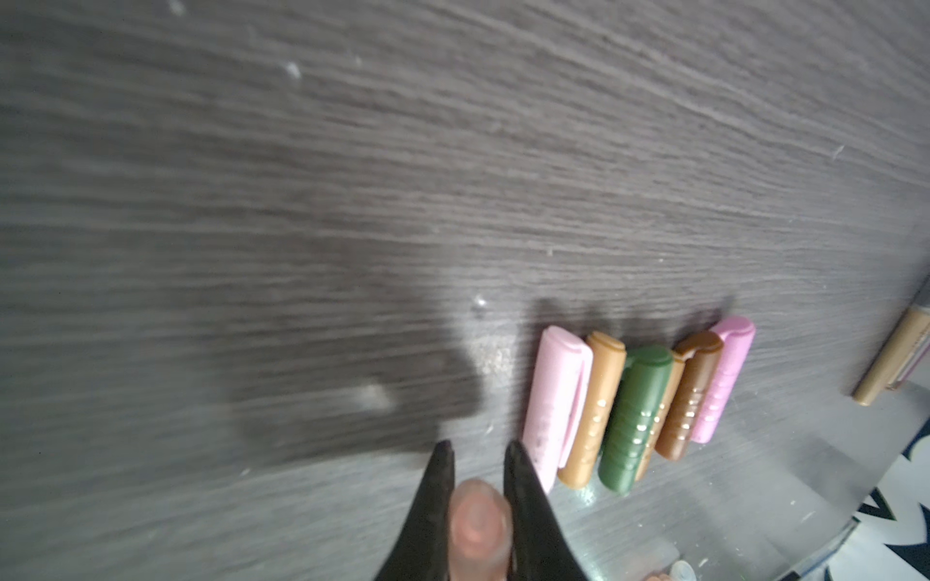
How much do I need to move up or down, in my own frame, to center the gripper on the pink pen @ (563, 358), in m? Return JSON. Count down as positive.

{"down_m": -0.029}

State whether the pink pen @ (563, 358) appears left or right of the gripper. Return JSON.

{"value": "right"}

Tell me whether the jaws would still fall short of the brown cap @ (699, 349) once pushed 0.02 metres along their axis. Return JSON.

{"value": true}

Left or right of the gripper: the brown cap @ (699, 349)? Return JSON.

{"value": "right"}

Estimate how much forward motion is left before the fingertips draw level with the pink pen @ (563, 358). [m] Return JSON.

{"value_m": 0.009}

